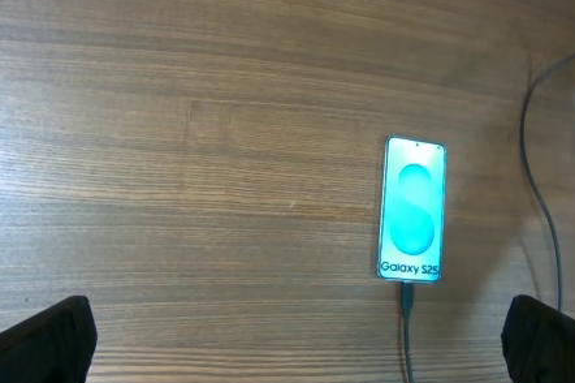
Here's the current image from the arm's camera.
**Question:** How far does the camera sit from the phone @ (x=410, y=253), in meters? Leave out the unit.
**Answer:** 0.429

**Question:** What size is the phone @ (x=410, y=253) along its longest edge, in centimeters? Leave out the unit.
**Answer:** 14.5

